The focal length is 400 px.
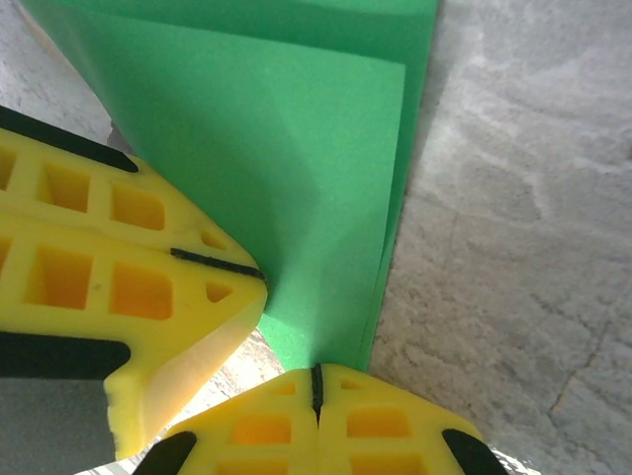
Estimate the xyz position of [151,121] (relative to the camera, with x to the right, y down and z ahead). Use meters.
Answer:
(-0.034, -0.024, 0.081)

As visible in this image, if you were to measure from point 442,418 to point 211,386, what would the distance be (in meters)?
0.077

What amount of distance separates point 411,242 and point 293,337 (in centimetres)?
3.8

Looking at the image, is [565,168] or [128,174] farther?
[128,174]

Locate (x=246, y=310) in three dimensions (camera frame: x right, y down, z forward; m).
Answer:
(-0.014, 0.014, 0.078)

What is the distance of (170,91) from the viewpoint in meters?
0.075

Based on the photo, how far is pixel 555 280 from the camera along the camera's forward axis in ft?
0.199

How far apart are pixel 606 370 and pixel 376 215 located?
44 millimetres

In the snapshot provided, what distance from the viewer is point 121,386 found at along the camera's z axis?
0.054 m

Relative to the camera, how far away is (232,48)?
65 mm

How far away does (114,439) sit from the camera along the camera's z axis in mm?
66

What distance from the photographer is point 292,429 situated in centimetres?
6.5

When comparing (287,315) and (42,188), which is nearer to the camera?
(42,188)

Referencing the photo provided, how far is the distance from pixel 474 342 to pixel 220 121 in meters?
0.062

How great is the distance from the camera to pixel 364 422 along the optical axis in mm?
72

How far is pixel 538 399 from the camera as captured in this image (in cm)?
6.9

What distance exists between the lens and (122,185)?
0.078 meters

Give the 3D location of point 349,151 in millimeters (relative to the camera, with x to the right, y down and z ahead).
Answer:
(5, -14, 64)

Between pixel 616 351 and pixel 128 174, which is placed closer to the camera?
pixel 616 351

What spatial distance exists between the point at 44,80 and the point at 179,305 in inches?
3.22

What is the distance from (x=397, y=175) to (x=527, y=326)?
3.3 centimetres
